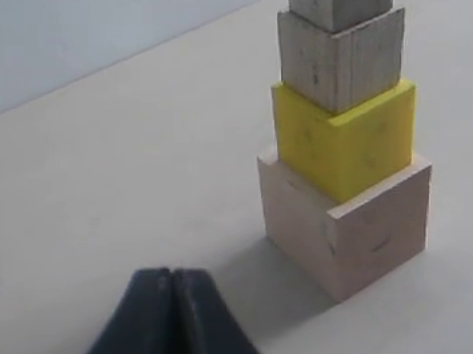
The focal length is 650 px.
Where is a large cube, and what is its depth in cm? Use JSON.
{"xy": [347, 221], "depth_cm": 36.4}
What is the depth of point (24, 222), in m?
0.506
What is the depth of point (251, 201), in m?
0.486
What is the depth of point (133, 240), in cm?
47.4
